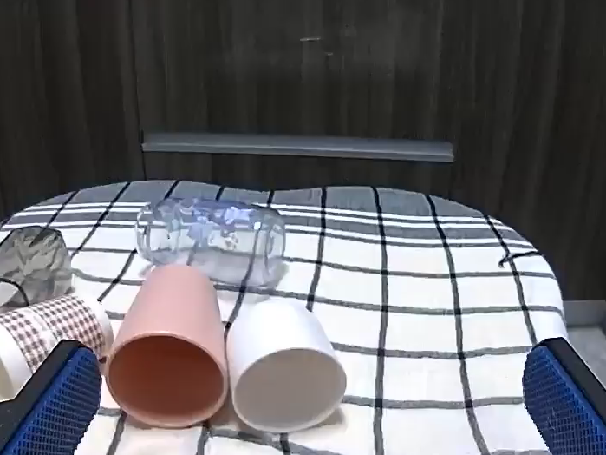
- In terms of depth, which comes first from the camera: the pink cup at column 166, row 366 or the patterned paper cup at column 7, row 343?
- The patterned paper cup
- How broad is the white cup at column 286, row 371? Measure in m.
- 0.062m
- Determine the distance from the pink cup at column 166, row 366 to the white cup at column 286, row 371. Measure in m.
- 0.086m
- Say the depth of the white cup at column 286, row 371. Measure in m.
- 0.289m
